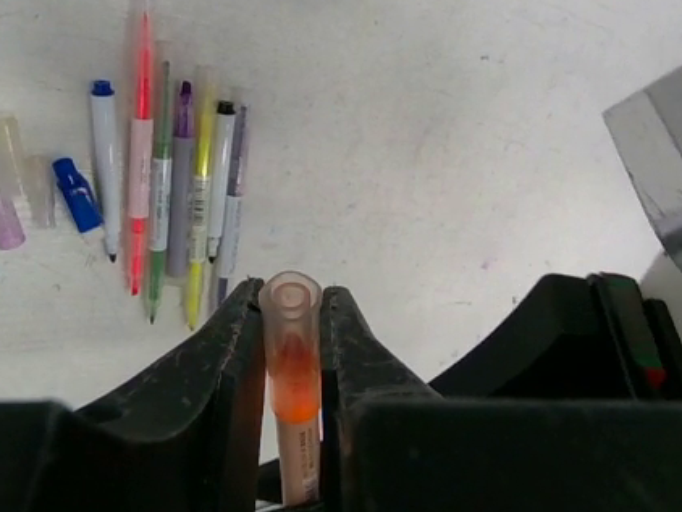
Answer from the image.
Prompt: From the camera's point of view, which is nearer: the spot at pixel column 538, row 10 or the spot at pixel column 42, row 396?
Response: The spot at pixel column 42, row 396

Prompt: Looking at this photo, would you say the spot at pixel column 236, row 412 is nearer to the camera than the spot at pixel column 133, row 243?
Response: Yes

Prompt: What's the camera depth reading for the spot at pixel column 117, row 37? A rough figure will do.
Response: 10 inches

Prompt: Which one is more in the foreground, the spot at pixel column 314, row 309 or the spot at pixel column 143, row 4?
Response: The spot at pixel column 314, row 309

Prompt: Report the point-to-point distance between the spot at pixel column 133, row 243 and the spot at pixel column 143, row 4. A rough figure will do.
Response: 4 inches

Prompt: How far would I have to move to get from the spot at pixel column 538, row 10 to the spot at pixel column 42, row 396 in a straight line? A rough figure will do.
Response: 15 inches

